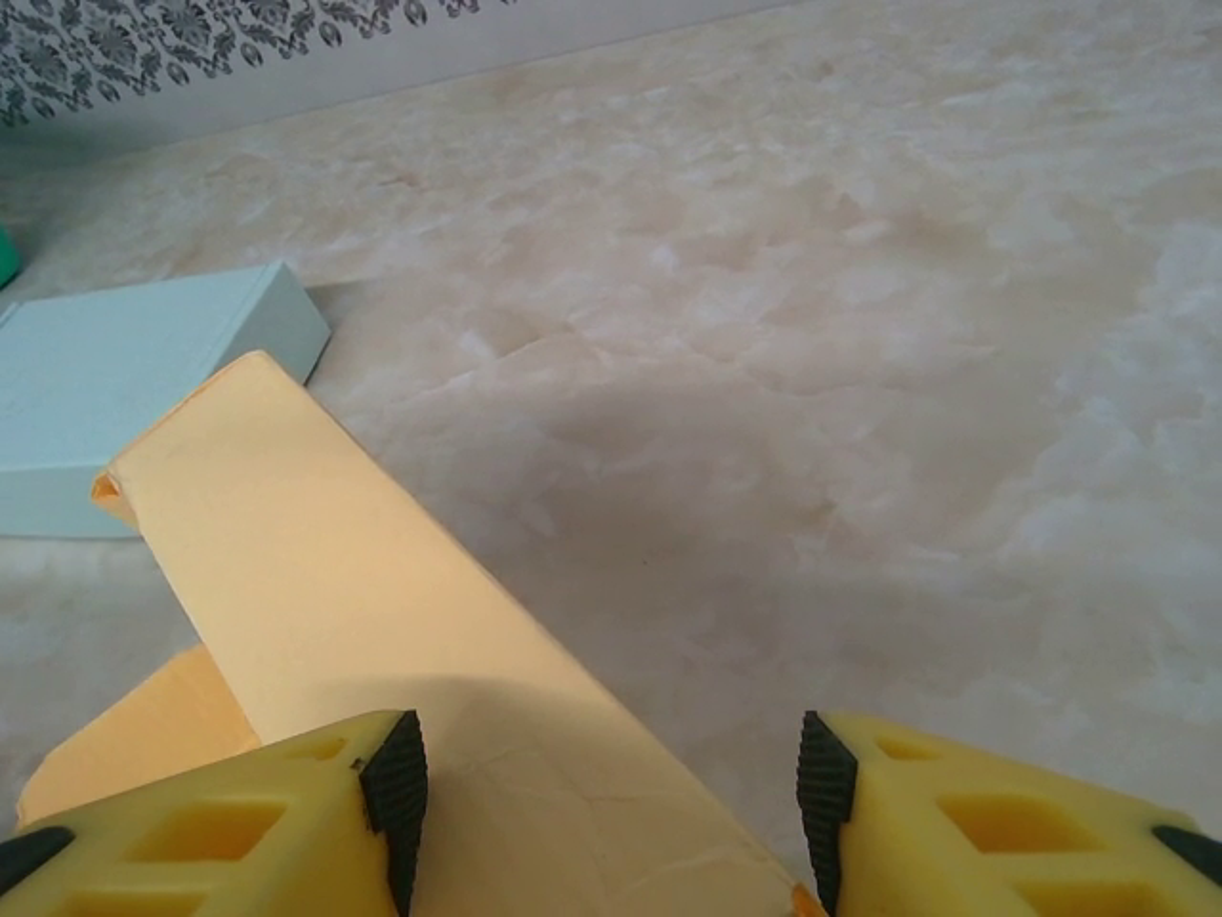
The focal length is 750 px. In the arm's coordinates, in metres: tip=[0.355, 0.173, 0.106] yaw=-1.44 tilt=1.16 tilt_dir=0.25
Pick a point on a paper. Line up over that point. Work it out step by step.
Paper: at (337, 606)
Spot straight below the gripper: (616, 750)
Error right in the picture ≈ -0.043 m
Error up in the picture ≈ 0.024 m
Picture right, in the arm's axes = (cos(yaw), sin(yaw)) = (cos(-1.44), sin(-1.44)) = (0.130, -0.991)
Picture up, in the arm's axes = (-sin(yaw), cos(yaw)) = (0.991, 0.130)
Move = error right * picture right + error up * picture up = -0.043 * (0.130, -0.991) + 0.024 * (0.991, 0.130) = (0.018, 0.046) m
Target = tip + move = (0.355, 0.173) + (0.018, 0.046) = (0.373, 0.219) m
Distance to move = sqrt(0.018^2 + 0.046^2) = 0.049 m
Lined up before moving (within 0.02 m)? 0.049 >= 0.02, so no
